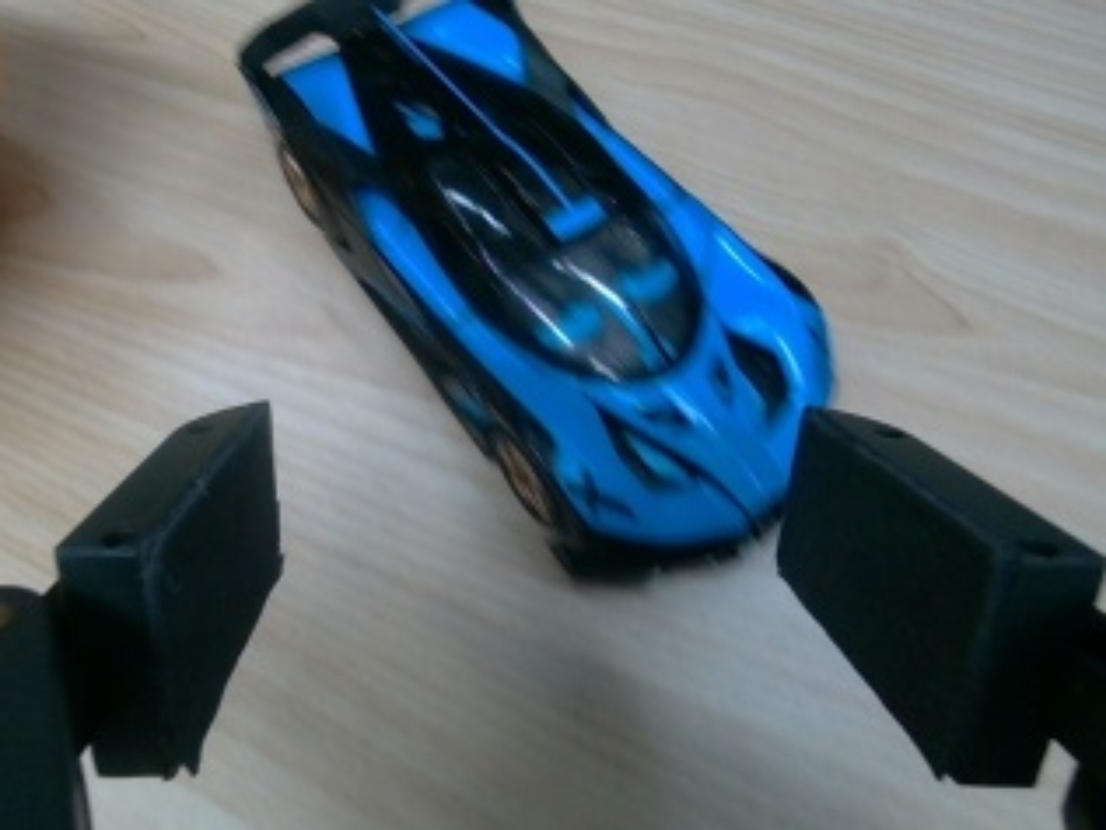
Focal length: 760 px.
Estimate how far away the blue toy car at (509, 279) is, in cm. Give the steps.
Actual size ≈ 6.4 cm
Opposite edges: (411, 352), (659, 169)
Apparent size = sqrt((659 - 411)^2 + (352 - 169)^2) = 308 px
Depth = focal length * actual size / apparent size = 760 * 6.4 / 308 = 15.8 cm
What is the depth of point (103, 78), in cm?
21.1
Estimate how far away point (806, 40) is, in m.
0.219
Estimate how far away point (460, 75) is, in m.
0.161
